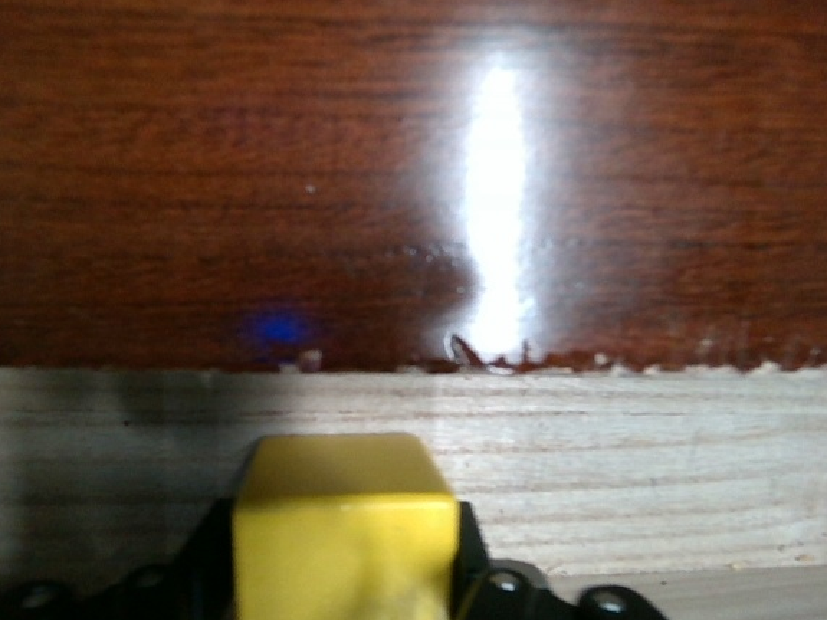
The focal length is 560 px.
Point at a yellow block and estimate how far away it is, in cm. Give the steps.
Pixel: (347, 518)
Edge pixels: (235, 552), (455, 552)
Size in the image = 455 - 235 = 220 px
True size ≈ 4.9 cm
Distance from the camera = focal length × true size / size in the image = 560 × 4.9 / 220 = 12.5 cm
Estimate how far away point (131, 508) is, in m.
0.166
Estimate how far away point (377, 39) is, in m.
0.078
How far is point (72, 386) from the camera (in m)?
0.160
